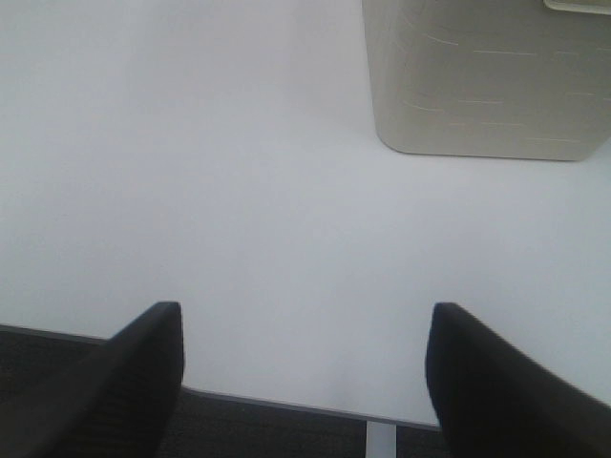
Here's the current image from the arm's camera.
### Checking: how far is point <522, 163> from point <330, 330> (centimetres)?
~24.3 centimetres

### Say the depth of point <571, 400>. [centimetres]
~7.7 centimetres

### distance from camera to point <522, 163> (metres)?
~0.437 metres

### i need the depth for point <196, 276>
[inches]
~14.1 inches

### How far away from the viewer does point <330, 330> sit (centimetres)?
~33.4 centimetres

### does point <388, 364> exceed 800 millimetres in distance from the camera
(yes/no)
no

